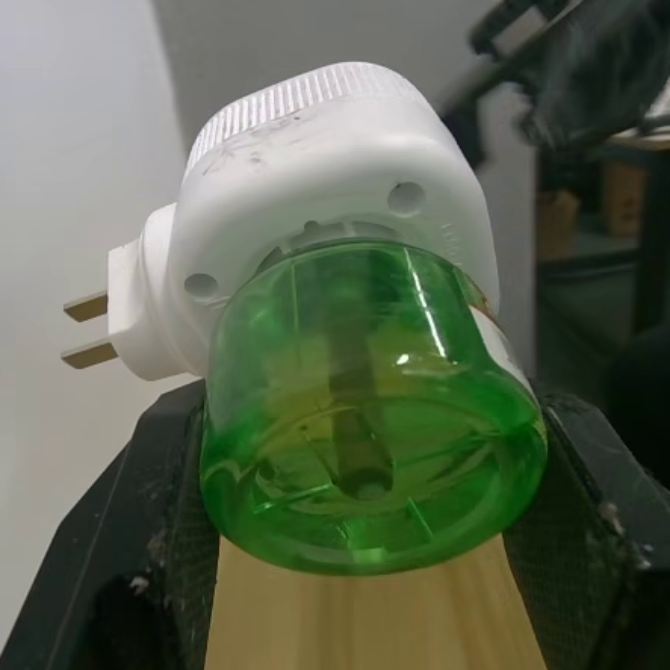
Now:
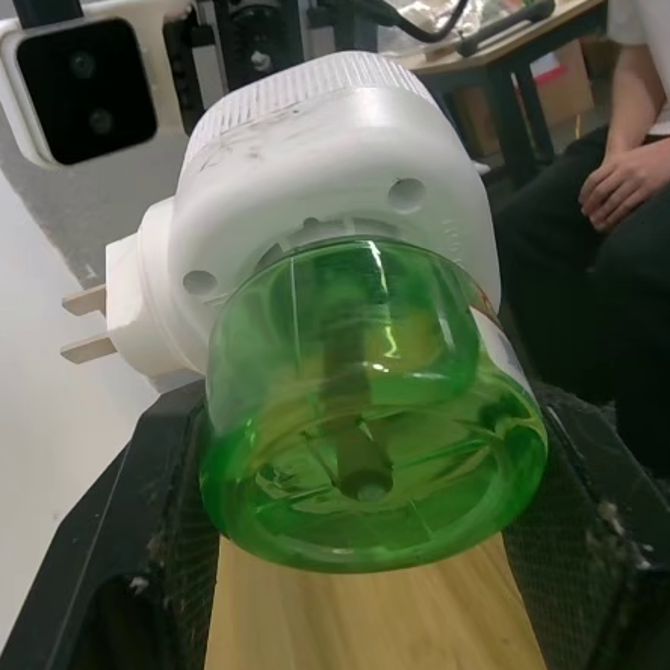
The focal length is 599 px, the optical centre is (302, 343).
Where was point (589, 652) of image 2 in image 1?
on the gripper
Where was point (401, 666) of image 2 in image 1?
out of view
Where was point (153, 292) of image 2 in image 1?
moved
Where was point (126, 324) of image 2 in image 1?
moved
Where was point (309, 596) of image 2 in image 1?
[328, 606]
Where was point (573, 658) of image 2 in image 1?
on the gripper
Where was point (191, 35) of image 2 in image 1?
moved
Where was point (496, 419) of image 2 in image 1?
on the gripper
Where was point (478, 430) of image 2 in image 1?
on the gripper
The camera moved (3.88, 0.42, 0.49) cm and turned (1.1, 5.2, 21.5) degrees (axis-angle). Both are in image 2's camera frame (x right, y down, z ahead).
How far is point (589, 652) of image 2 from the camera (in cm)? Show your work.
Match in image 1: it moves with the camera, so can't triangulate
Depth ≈ 6.4 cm
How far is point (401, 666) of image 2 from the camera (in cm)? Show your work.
Match in image 1: out of view, so can't triangulate
Depth ≈ 29.3 cm
